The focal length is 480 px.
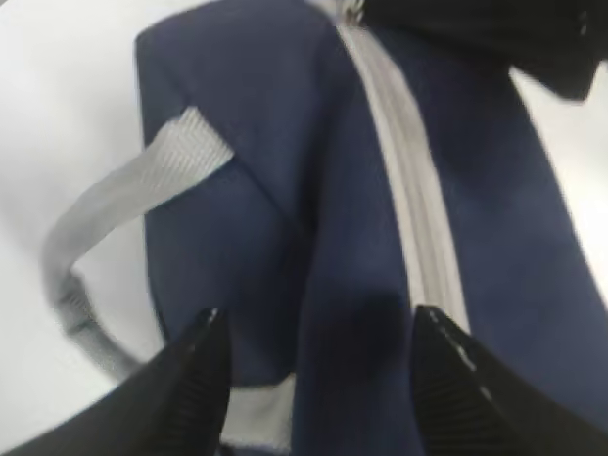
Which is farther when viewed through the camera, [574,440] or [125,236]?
[125,236]

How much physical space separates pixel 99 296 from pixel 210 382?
0.900ft

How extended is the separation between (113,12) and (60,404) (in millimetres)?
290

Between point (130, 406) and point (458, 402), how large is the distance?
0.06m

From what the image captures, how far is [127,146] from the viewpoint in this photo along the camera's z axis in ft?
1.16

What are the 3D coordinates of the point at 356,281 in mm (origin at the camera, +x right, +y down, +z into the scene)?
(14, 14, 128)

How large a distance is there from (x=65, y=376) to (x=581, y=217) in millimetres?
415

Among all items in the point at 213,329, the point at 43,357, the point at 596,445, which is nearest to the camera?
the point at 596,445

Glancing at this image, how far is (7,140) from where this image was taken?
350 mm

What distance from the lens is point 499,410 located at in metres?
0.07

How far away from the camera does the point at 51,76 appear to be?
1.181 feet

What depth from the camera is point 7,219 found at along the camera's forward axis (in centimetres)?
34.4

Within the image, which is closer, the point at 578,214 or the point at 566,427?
the point at 566,427

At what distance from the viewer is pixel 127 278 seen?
0.34m

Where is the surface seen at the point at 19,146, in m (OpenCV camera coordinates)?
(-0.206, -0.059, 0.350)

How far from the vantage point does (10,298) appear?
342 mm

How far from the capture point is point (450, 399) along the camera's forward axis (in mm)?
92

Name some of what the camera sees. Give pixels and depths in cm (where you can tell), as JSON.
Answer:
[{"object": "lunch bag", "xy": [275, 220]}, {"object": "table", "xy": [50, 104], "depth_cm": 35.6}]
